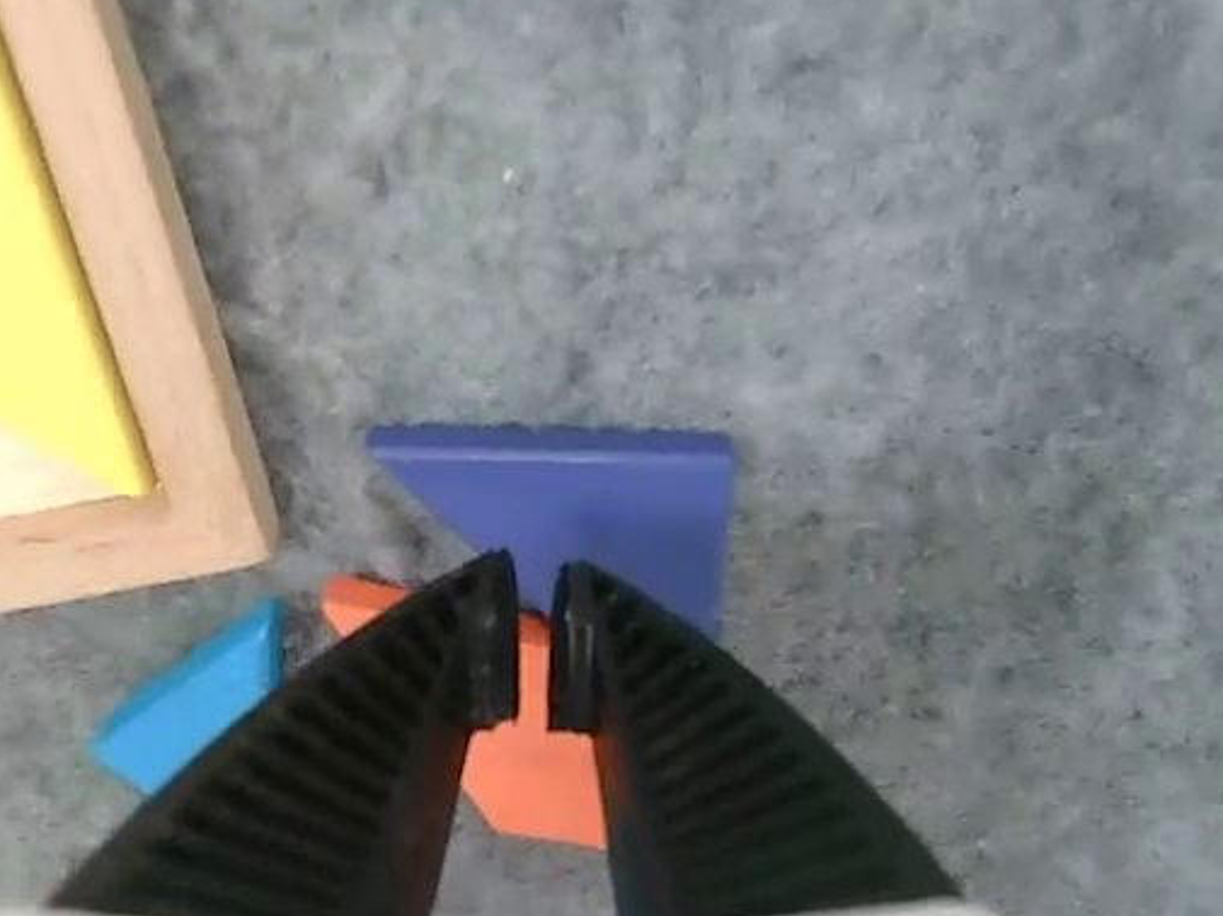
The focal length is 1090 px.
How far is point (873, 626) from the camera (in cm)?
16.7
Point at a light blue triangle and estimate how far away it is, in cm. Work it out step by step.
Pixel: (190, 689)
Edges: (112, 769), (284, 619)
Size in pixels = √((284 − 112)² + (769 − 619)²) = 228 px
True size ≈ 3.3 cm
Depth = focal length × true size ÷ size in pixels = 1090 × 3.3 ÷ 228 = 15.8 cm
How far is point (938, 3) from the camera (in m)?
0.13
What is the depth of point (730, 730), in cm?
10.0
